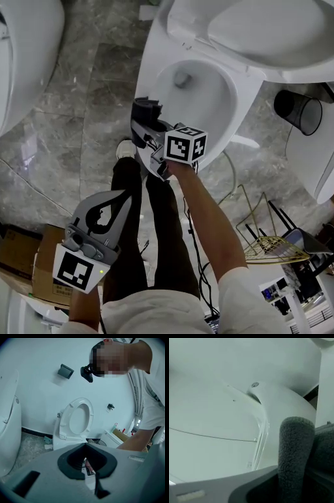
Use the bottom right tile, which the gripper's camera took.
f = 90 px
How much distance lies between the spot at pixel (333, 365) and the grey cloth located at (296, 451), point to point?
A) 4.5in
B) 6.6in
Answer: B) 6.6in
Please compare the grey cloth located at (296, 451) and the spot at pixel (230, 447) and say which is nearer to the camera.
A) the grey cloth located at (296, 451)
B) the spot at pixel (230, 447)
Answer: A) the grey cloth located at (296, 451)
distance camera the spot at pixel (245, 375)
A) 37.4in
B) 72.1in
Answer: A) 37.4in
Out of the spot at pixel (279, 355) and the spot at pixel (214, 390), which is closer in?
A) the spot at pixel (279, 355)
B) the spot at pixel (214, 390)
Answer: A) the spot at pixel (279, 355)
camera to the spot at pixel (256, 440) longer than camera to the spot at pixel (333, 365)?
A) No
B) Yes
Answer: B) Yes
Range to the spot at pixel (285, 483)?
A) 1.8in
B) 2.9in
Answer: B) 2.9in
